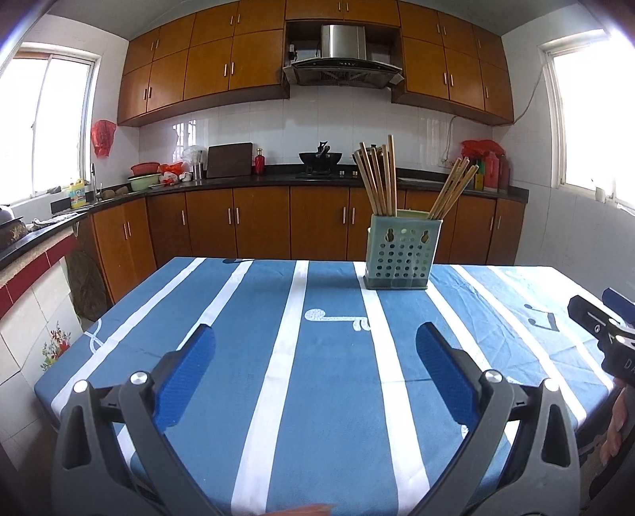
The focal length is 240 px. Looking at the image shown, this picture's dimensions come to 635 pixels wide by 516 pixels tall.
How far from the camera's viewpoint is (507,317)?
0.341 m

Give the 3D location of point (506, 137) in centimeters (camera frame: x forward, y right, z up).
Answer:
(156.7, 179.1, 115.2)

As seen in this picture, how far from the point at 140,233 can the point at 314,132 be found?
163.5 centimetres

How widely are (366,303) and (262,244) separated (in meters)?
1.332

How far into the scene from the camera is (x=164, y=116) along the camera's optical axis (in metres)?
1.703

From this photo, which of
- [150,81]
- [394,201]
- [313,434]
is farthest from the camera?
[150,81]

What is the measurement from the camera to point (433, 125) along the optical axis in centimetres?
180.7

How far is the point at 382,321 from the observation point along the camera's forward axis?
36.2 cm

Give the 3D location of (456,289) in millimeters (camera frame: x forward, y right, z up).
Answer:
(451, 294, -64)

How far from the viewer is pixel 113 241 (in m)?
1.185

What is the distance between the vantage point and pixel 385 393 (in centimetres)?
23.0

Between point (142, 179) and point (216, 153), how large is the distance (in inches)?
29.32

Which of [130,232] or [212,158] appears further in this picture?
[212,158]

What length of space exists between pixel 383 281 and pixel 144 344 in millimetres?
427

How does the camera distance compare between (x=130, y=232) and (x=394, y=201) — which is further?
(x=130, y=232)

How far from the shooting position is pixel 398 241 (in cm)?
41.8

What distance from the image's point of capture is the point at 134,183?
1.699 meters

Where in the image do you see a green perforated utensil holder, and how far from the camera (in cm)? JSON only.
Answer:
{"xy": [403, 255], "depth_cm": 42.9}
